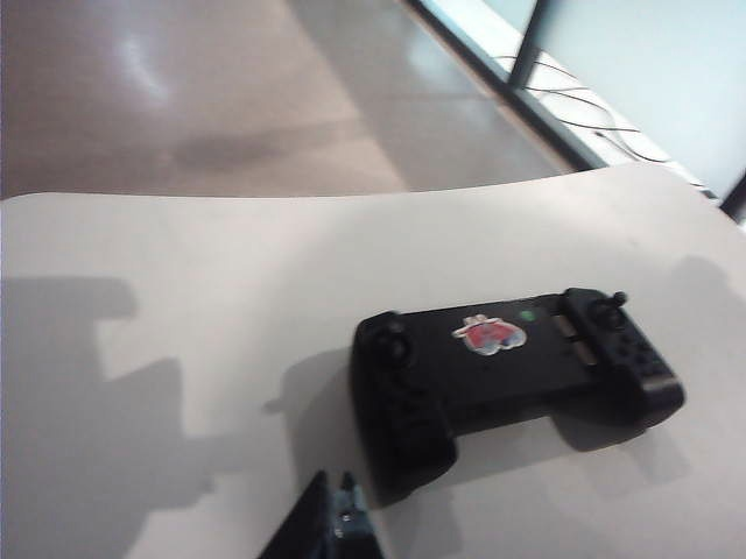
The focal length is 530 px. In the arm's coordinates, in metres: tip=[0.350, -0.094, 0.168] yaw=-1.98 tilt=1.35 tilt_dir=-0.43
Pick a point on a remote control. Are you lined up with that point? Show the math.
Remote control: pixel (513, 373)
Going straight down, the gripper lands: below the picture
Offset right in the picture ≈ 0.117 m
Offset up in the picture ≈ 0.182 m
Picture right, in the arm's axes = (cos(yaw), sin(yaw)) = (cos(-1.98), sin(-1.98)) = (-0.398, -0.917)
Picture up, in the arm's axes = (-sin(yaw), cos(yaw)) = (0.917, -0.398)
Move = offset right × picture right + offset up × picture up = 0.117 × (-0.398, -0.917) + 0.182 × (0.917, -0.398) = (0.120, -0.180) m
Target = tip + move = (0.350, -0.094) + (0.120, -0.180) = (0.470, -0.274) m
Length of the move = √(0.120² + (-0.180)²) = 0.216 m
Lined up (within 0.02 m)? 0.216 ≥ 0.02, so no
